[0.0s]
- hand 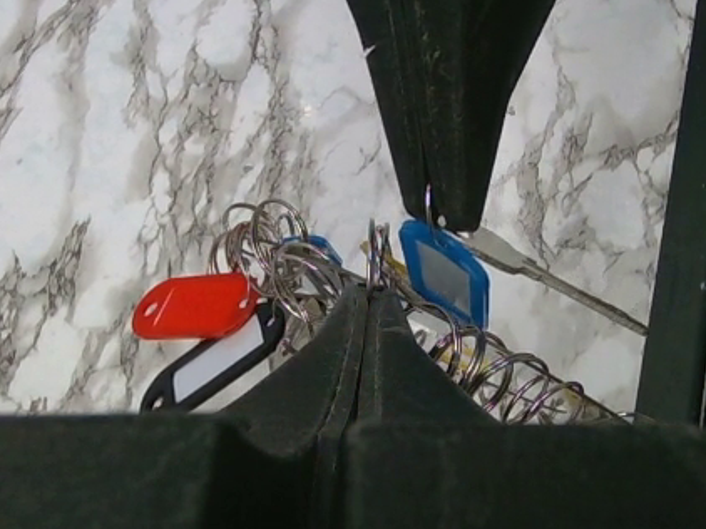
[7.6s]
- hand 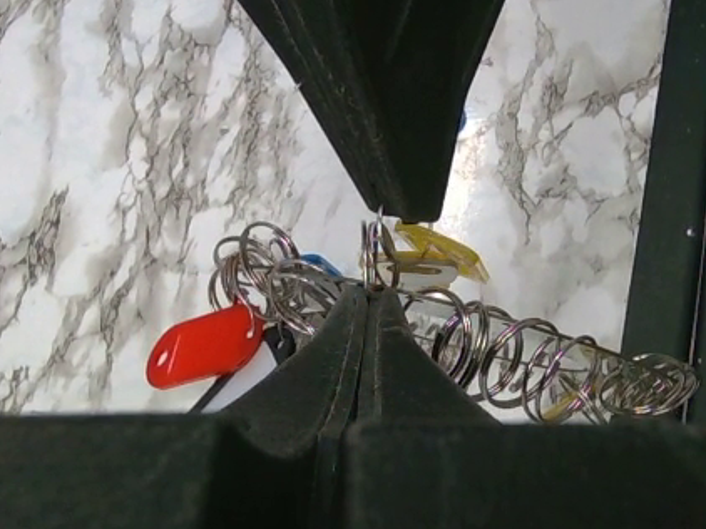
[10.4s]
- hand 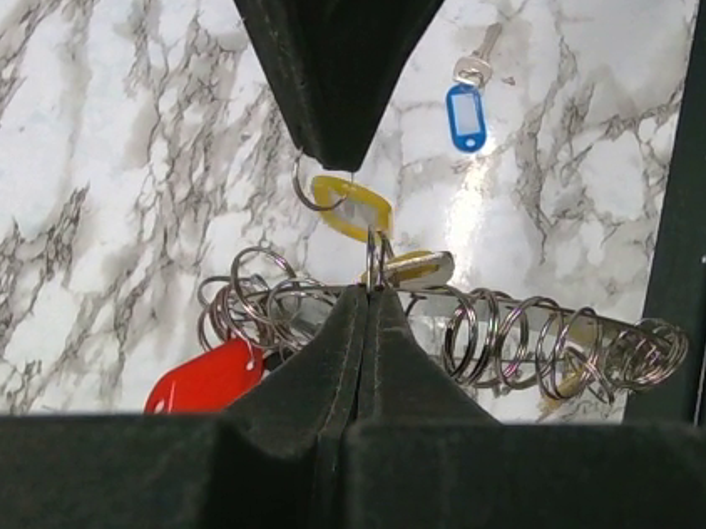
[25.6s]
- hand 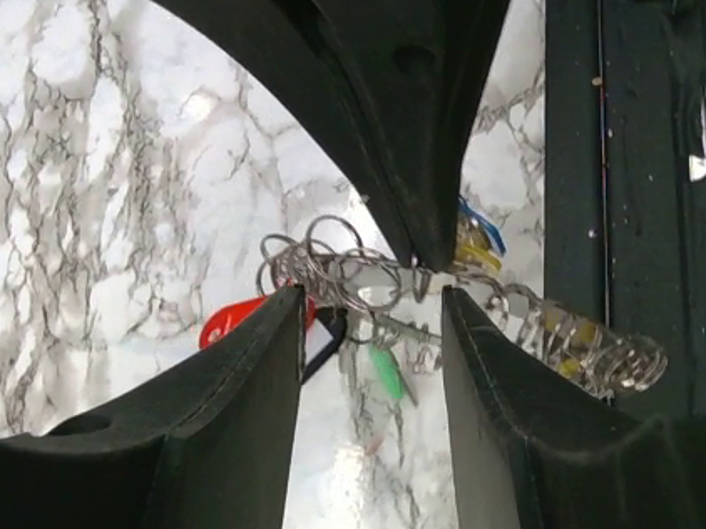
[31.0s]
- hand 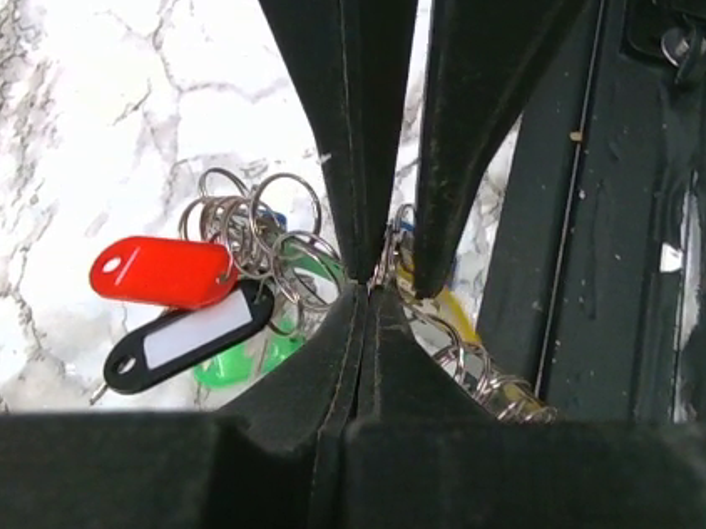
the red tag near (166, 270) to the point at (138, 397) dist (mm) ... 121
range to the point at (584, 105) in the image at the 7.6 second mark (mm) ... 393
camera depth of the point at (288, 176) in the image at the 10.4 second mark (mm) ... 437
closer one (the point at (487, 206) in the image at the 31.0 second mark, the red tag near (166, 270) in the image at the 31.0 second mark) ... red tag near (166, 270) in the image at the 31.0 second mark
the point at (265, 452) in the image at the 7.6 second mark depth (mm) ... 43
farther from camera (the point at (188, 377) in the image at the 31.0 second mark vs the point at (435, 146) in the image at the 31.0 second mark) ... point at (188, 377) in the image at the 31.0 second mark
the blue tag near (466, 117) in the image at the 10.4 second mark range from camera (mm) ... 419
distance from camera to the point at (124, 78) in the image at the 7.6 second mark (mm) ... 482
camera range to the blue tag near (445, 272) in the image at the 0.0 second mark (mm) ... 140
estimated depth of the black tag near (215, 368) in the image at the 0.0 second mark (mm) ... 188
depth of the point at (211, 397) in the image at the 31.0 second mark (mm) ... 291
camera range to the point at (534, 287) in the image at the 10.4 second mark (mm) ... 379
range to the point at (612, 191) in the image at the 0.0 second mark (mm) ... 399
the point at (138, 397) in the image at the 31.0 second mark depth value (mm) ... 289
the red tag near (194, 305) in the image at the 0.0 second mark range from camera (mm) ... 201
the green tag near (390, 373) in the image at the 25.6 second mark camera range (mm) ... 378
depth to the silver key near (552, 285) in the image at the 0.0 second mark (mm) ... 389
